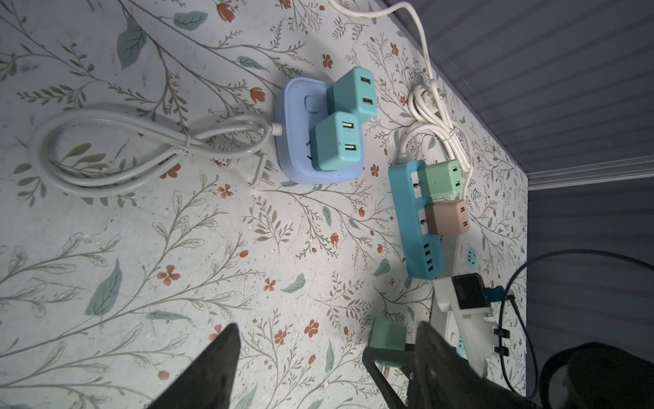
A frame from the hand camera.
[request] If the two objects were slid sideways until they lined up along the camera's line of sight, which would block the other from view, the teal plug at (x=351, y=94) or the blue power strip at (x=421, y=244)?
[reply] the teal plug
[request] Gripper's leading side when heading for the blue power strip, camera view: right or left?
[reply] right
[request] If the gripper ignored the item closer to the image's top edge, which of the teal plug or the blue power strip would it pick?
[reply] the blue power strip
[request] Which of the blue power strip or the teal plug leaves more empty space between itself and the bottom of the image?
[reply] the teal plug
[request] Assuming the blue power strip and the teal plug were identical in real size, which would cover fewer pixels, the teal plug or the blue power strip?
[reply] the blue power strip
